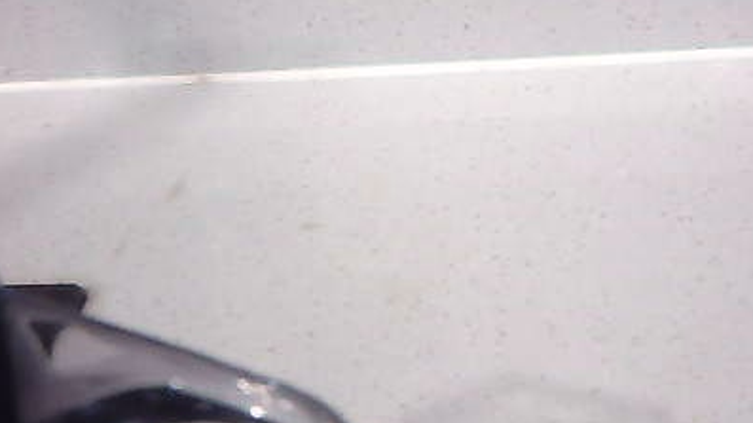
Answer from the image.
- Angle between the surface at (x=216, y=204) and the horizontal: 0 degrees
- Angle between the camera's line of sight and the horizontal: 39 degrees
